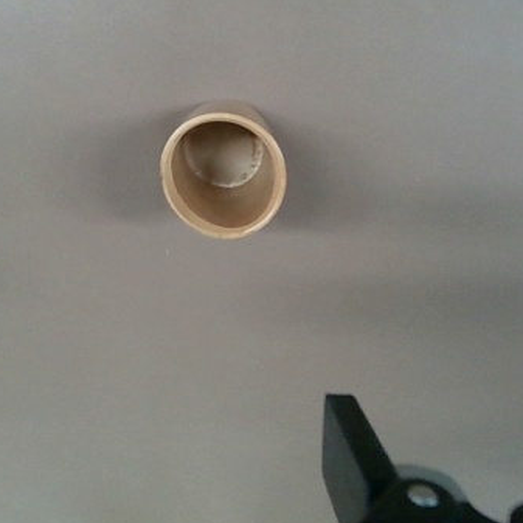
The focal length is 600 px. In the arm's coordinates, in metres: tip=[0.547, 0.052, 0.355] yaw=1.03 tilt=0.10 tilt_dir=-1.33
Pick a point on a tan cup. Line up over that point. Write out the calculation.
Tan cup: pixel (222, 157)
Going straight down, the gripper lands at: (204, 184)
Error right in the picture ≈ 0.015 m
Error up in the picture ≈ 0.020 m
Picture right, in the arm's axes = (cos(yaw), sin(yaw)) = (cos(1.03), sin(1.03)) = (0.515, 0.857)
Picture up, in the arm's axes = (-sin(yaw), cos(yaw)) = (-0.857, 0.515)
Move = error right × picture right + error up × picture up = 0.015 × (0.515, 0.857) + 0.020 × (-0.857, 0.515) = (-0.009, 0.023) m
Goal = tip + move = (0.547, 0.052) + (-0.009, 0.023) = (0.538, 0.075) m
Length of the move = √((-0.009)² + 0.023²) = 0.025 m
Lined up to begin with (within 0.02 m)? 0.025 ≥ 0.02, so no
